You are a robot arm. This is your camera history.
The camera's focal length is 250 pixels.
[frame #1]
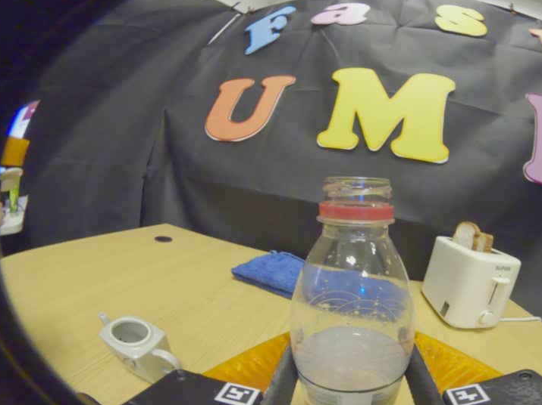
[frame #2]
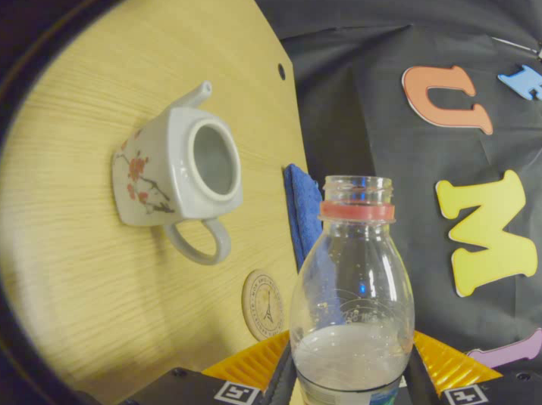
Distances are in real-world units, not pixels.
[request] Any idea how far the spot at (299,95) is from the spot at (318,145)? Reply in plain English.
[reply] It comes to 192 millimeters.
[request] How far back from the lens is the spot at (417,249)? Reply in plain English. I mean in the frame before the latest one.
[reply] I'd estimate 557 millimeters.
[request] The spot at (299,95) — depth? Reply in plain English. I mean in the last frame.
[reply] About 707 millimeters.
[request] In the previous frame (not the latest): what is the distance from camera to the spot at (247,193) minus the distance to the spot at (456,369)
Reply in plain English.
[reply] Roughly 713 millimeters farther from the camera.
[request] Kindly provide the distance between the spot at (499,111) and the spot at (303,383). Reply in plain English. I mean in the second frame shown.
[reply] Best guess: 895 millimeters.
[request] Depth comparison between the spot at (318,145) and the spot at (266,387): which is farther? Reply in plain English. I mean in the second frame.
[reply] That would be the spot at (318,145).
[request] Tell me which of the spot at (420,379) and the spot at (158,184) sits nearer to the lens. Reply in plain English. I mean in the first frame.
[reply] The spot at (420,379) is nearer the lens.
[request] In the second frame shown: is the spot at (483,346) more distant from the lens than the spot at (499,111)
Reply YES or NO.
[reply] NO
